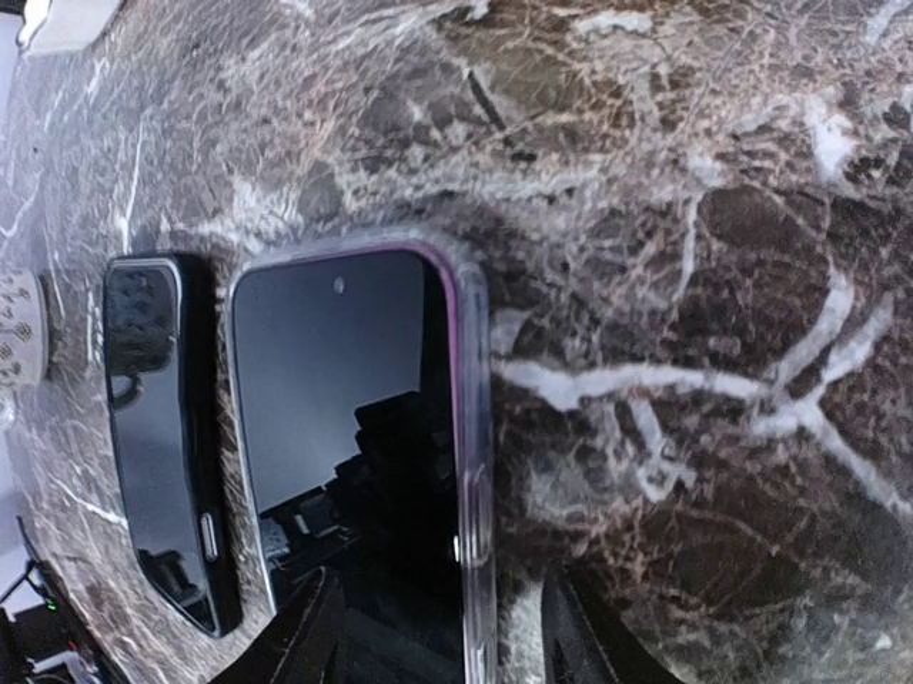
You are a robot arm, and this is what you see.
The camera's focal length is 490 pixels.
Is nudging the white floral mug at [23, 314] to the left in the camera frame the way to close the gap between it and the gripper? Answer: no
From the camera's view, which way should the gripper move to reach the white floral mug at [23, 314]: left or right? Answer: left
